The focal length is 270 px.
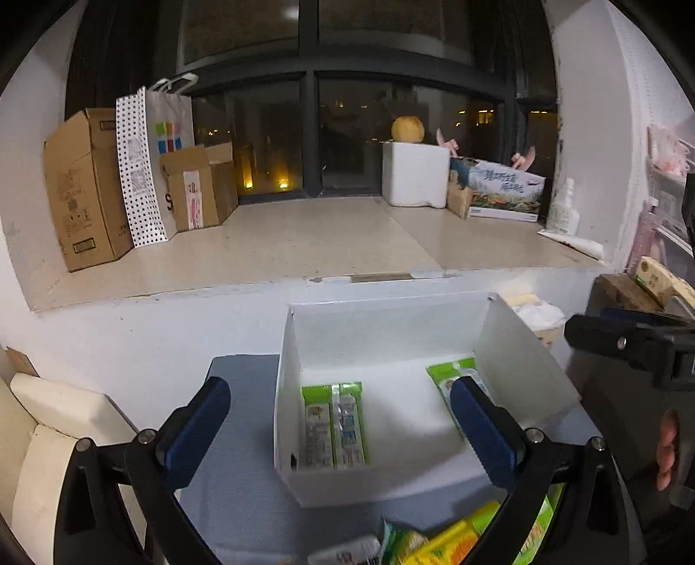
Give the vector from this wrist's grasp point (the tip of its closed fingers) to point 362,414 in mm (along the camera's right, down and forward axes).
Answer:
(23, 103, 173)

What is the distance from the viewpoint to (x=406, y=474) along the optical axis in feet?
0.557

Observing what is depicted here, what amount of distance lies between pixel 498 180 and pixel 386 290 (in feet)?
1.703

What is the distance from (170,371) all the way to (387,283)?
0.413m

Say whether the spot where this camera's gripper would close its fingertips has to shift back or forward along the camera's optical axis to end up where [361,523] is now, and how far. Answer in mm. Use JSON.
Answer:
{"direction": "forward", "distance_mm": 68}

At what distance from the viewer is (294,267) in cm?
38.3

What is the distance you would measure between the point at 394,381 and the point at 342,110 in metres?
0.772

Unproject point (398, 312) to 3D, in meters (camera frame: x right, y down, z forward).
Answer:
(0.070, 0.015, 0.337)

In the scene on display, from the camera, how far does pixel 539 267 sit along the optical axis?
39.1 centimetres

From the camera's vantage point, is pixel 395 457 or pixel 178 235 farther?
pixel 178 235

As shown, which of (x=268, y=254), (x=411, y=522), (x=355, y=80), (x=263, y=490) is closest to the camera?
(x=411, y=522)

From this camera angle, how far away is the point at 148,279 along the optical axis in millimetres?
371

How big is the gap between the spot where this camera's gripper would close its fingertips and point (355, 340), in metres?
0.222

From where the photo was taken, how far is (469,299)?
338 millimetres

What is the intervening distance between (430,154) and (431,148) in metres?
0.017

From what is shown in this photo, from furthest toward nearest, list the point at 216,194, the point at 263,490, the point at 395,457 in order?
the point at 216,194
the point at 395,457
the point at 263,490

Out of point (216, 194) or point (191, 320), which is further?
point (216, 194)

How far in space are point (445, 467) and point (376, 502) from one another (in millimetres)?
96

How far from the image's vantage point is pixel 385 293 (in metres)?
0.370

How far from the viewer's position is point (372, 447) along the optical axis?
27.2cm

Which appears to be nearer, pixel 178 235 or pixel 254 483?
pixel 254 483

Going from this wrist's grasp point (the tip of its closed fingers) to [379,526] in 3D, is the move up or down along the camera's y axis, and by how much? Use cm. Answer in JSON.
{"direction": "down", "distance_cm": 18.9}

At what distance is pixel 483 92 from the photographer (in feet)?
1.985

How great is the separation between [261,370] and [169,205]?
0.479 m

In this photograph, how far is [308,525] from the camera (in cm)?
19.6

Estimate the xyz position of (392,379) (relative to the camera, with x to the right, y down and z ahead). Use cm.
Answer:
(7.0, 10.9, 35.8)

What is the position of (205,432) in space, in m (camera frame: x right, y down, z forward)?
(-0.051, 0.048, 0.081)
